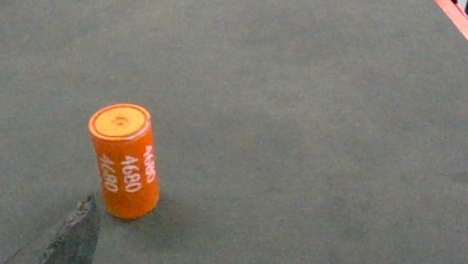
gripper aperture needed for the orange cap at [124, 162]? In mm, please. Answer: 42 mm
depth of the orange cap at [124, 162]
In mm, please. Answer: 371 mm
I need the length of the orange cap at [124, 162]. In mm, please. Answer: 90 mm
